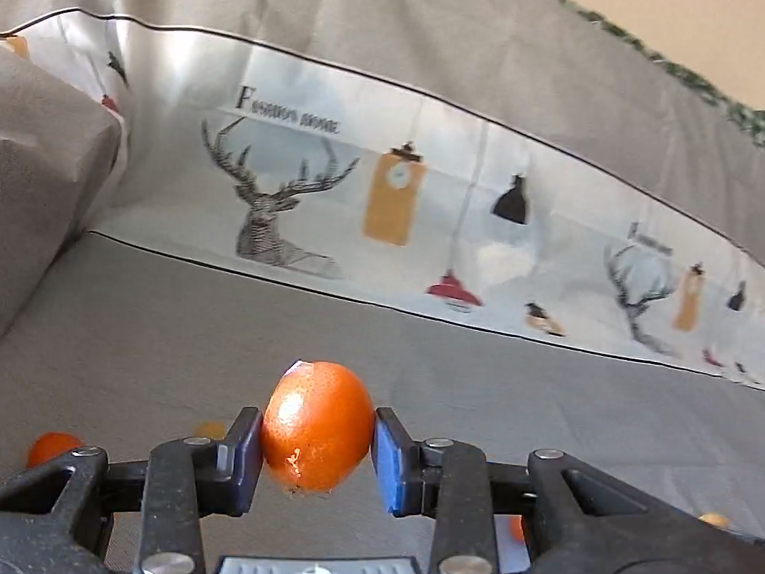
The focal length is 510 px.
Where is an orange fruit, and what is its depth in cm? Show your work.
Position in the image: (317, 428)
Edges: (310, 490), (324, 362)
Apparent size = √((324 − 310)² + (490 − 362)²) = 129 px
Physical size ≈ 3.7 cm
Distance = focal length × physical size / apparent size = 510 × 3.7 / 129 = 14.6 cm
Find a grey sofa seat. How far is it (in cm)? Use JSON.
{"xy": [172, 334], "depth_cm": 40.5}
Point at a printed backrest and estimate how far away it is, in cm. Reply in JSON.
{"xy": [402, 198], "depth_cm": 63.6}
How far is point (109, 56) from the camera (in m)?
0.505
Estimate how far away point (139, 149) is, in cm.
55.4
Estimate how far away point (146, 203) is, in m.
0.571
